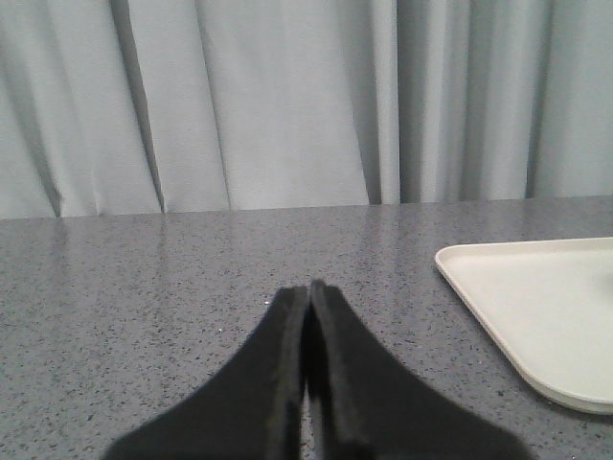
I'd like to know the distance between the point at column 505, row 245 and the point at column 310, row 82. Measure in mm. In the real scene, the point at column 505, row 245 and the point at column 310, row 82 are separated by 308 millimeters, point to point.
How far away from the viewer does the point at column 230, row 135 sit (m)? In camera coordinates, the point at column 230, row 135 has a depth of 0.619 meters.
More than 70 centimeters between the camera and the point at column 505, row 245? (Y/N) N
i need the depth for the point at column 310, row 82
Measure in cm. The z-distance from the camera to the point at column 310, row 82 is 59.6 centimeters.
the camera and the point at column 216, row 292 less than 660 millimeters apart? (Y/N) Y
